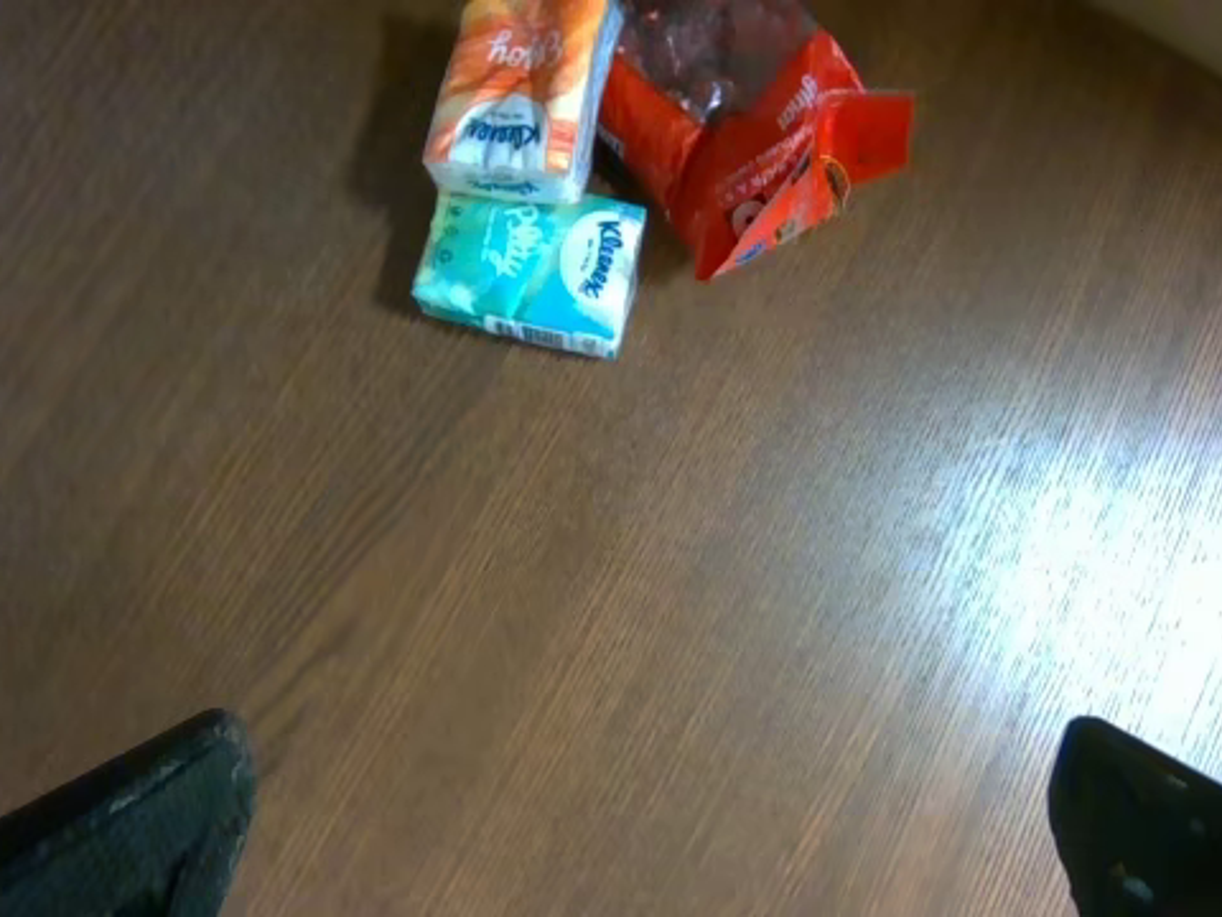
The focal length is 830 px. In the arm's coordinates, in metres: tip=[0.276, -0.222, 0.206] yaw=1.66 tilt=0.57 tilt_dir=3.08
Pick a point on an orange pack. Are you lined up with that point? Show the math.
Orange pack: at (523, 90)
Spot straight below the gripper: (593, 627)
Offset right in the image ≈ -0.027 m
Offset up in the image ≈ 0.179 m
Image right, in the arm's axes = (cos(yaw), sin(yaw)) = (cos(1.66), sin(1.66)) = (-0.089, 0.996)
Image up, in the arm's axes = (-sin(yaw), cos(yaw)) = (-0.996, -0.089)
Move = offset right × image right + offset up × image up = -0.027 × (-0.089, 0.996) + 0.179 × (-0.996, -0.089) = (-0.176, -0.043) m
New position = tip + move = (0.276, -0.222) + (-0.176, -0.043) = (0.100, -0.265) m
Distance to move = √((-0.176)² + (-0.043)²) = 0.181 m
Lined up (within 0.02 m)? 0.181 ≥ 0.02, so no
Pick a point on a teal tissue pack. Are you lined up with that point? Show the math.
Teal tissue pack: at (530, 266)
Spot straight below the gripper: (593, 627)
Offset right in the image ≈ -0.025 m
Offset up in the image ≈ 0.128 m
Image right, in the arm's axes = (cos(yaw), sin(yaw)) = (cos(1.66), sin(1.66)) = (-0.089, 0.996)
Image up, in the arm's axes = (-sin(yaw), cos(yaw)) = (-0.996, -0.089)
Move = offset right × image right + offset up × image up = -0.025 × (-0.089, 0.996) + 0.128 × (-0.996, -0.089) = (-0.125, -0.036) m
New position = tip + move = (0.276, -0.222) + (-0.125, -0.036) = (0.151, -0.258) m
Distance to move = √((-0.125)² + (-0.036)²) = 0.130 m
Lined up (within 0.02 m)? 0.130 ≥ 0.02, so no
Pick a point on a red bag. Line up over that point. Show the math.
Red bag: at (744, 128)
Spot straight below the gripper: (593, 627)
Offset right in the image ≈ 0.049 m
Offset up in the image ≈ 0.173 m
Image right, in the arm's axes = (cos(yaw), sin(yaw)) = (cos(1.66), sin(1.66)) = (-0.089, 0.996)
Image up, in the arm's axes = (-sin(yaw), cos(yaw)) = (-0.996, -0.089)
Move = offset right × image right + offset up × image up = 0.049 × (-0.089, 0.996) + 0.173 × (-0.996, -0.089) = (-0.177, 0.033) m
New position = tip + move = (0.276, -0.222) + (-0.177, 0.033) = (0.099, -0.189) m
Distance to move = √((-0.177)² + 0.033²) = 0.180 m
Lined up already (within 0.02 m)? 0.180 ≥ 0.02, so no
